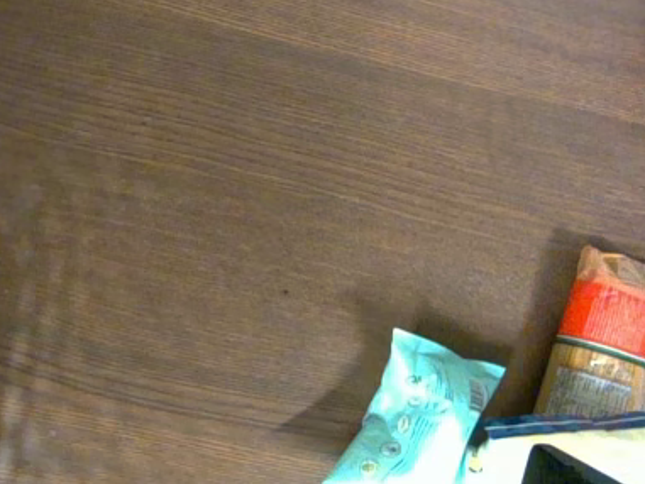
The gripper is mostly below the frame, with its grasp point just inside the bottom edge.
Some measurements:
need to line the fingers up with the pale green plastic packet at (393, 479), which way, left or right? right
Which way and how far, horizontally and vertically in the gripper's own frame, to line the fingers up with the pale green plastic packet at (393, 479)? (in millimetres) right: 84 millimeters, down: 179 millimeters
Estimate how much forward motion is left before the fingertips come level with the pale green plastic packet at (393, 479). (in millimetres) about 176 millimeters
